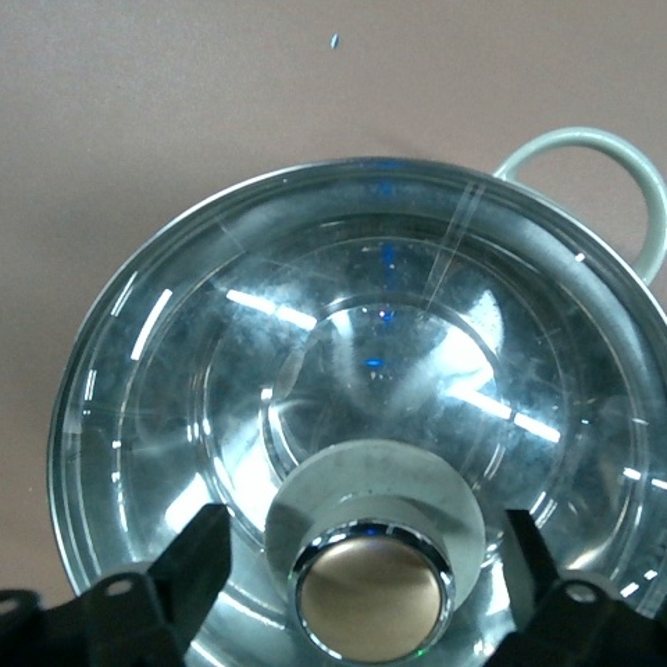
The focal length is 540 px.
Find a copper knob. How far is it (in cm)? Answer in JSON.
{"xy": [373, 599], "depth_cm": 14.3}
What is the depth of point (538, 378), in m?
0.23
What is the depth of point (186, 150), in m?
0.30
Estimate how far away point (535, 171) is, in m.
0.31
